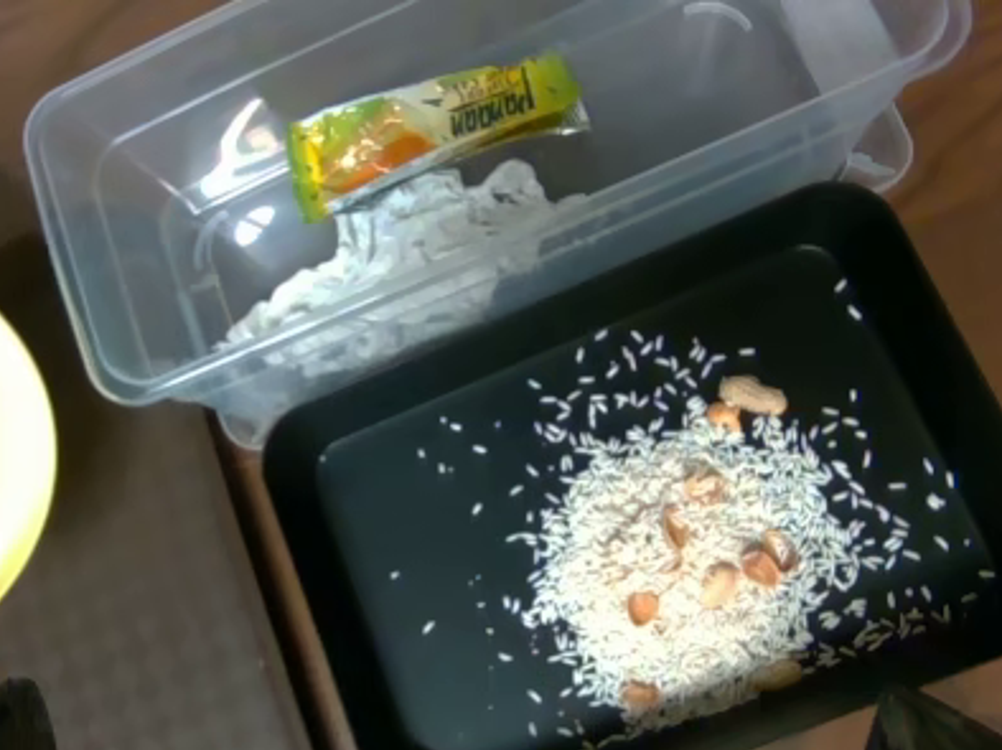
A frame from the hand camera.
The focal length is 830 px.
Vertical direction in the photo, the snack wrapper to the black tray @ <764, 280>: down.
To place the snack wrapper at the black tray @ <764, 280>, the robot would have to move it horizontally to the right in the image.
